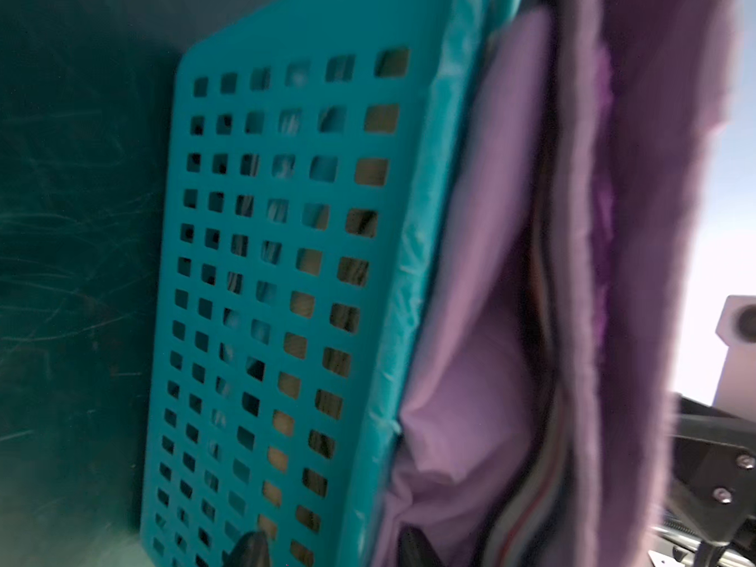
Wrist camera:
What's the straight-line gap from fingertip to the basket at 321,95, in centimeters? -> 9.5
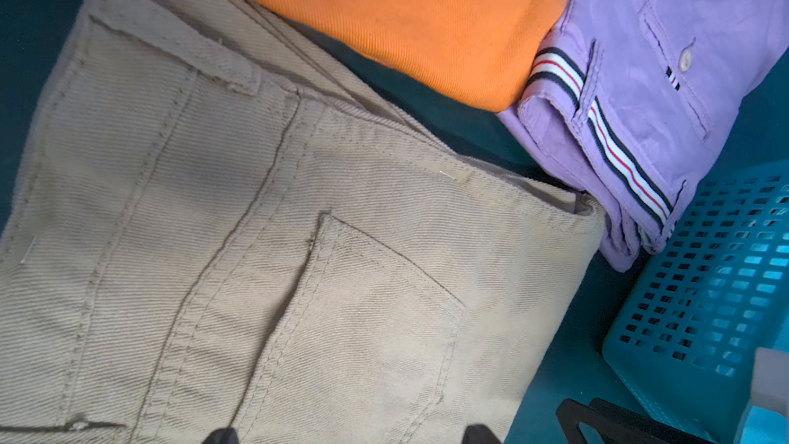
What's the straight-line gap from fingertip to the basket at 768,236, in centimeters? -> 33.4
